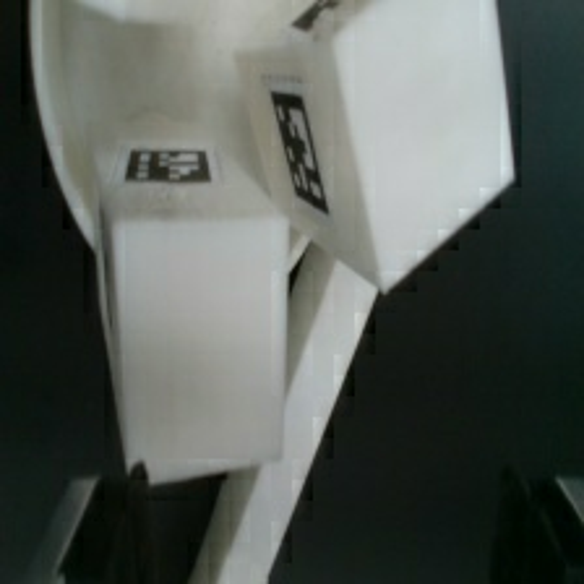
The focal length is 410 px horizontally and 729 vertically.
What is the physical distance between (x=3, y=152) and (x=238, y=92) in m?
0.09

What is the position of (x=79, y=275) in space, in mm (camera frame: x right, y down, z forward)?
(-89, -3, 170)

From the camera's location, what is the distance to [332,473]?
0.727ft

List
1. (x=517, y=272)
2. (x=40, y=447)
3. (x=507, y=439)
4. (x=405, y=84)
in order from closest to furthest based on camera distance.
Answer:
(x=405, y=84) < (x=40, y=447) < (x=517, y=272) < (x=507, y=439)

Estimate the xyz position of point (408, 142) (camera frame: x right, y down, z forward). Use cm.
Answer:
(2.4, -1.8, 8.9)

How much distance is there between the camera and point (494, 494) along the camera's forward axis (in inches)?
9.95

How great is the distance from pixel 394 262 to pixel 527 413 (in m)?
0.19

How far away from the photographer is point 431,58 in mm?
86

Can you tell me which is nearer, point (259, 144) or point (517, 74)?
point (259, 144)

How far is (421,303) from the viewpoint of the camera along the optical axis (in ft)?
0.69

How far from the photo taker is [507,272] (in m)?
0.22

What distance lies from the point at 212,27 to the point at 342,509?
15.6cm

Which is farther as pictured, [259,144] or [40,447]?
[40,447]

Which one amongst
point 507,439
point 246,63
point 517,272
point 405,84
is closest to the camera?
point 405,84

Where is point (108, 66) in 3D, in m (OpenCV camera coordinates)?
(-0.066, -0.044, 0.146)

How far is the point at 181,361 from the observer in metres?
0.09

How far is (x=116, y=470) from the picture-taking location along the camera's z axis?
7.58 inches

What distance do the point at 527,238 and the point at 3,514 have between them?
0.27 meters

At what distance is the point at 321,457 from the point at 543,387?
0.442ft

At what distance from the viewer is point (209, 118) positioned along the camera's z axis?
15.8cm

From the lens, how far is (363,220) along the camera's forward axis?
0.306 feet

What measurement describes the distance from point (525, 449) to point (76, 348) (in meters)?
0.25

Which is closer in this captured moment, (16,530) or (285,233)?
(285,233)
